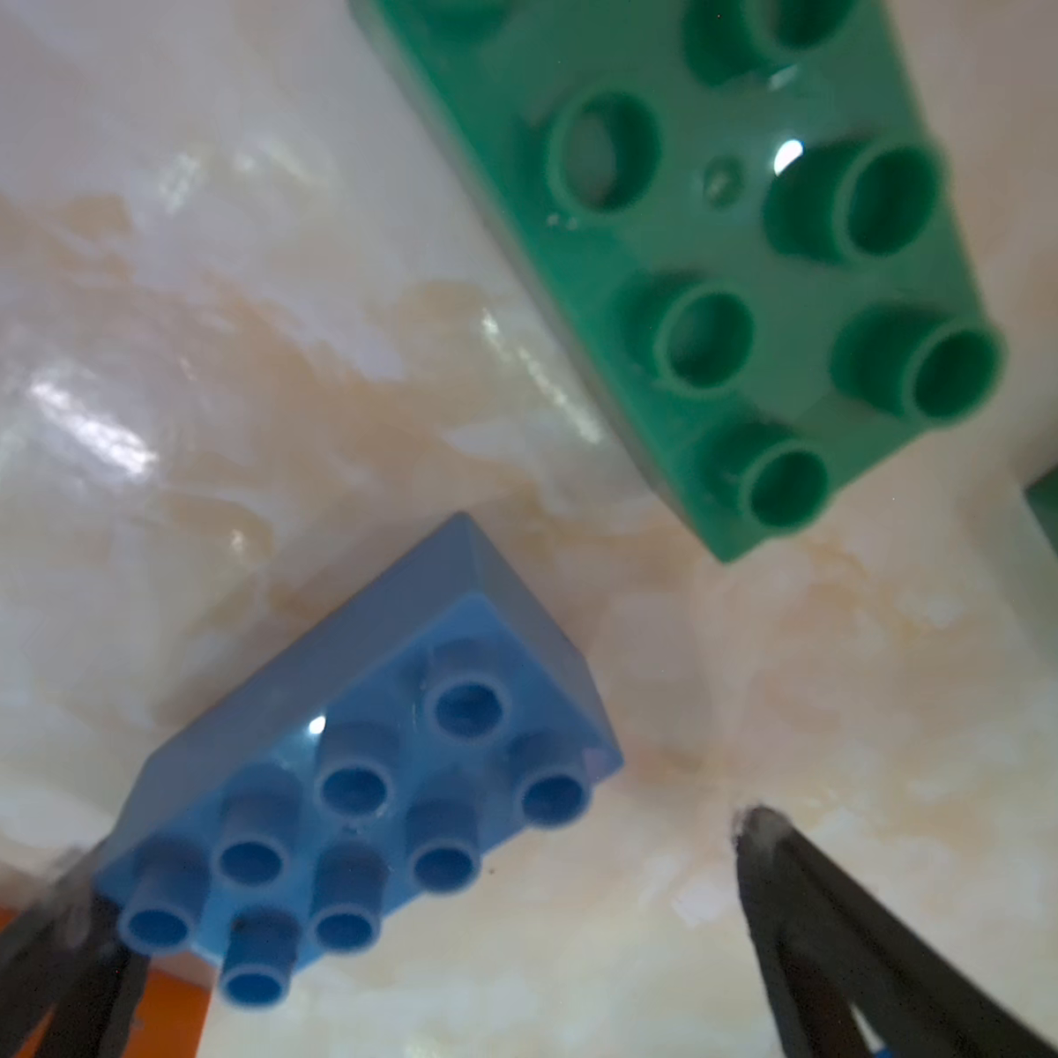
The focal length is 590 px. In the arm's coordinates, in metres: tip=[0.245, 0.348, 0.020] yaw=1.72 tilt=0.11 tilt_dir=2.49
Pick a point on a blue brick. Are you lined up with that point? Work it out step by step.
Blue brick: pixel (326, 835)
Where the gripper would land: (444, 808)
Gap right in the image ≈ -0.017 m
Gap up in the image ≈ 0.017 m (measured in the arm's xy plane; from this camera angle, the point appears below the landing spot)
Image right, in the arm's axes = (cos(yaw), sin(yaw)) = (cos(1.72), sin(1.72)) = (-0.149, 0.989)
Image up, in the arm's axes = (-sin(yaw), cos(yaw)) = (-0.989, -0.149)
Move = gap right × image right + gap up × image up = -0.017 × (-0.149, 0.989) + 0.017 × (-0.989, -0.149) = (-0.014, -0.019) m
Target = tip + move = (0.245, 0.348) + (-0.014, -0.019) = (0.231, 0.329) m
Length of the move = √((-0.014)² + (-0.019)²) = 0.024 m
Lined up (within 0.02 m)? 0.024 ≥ 0.02, so no
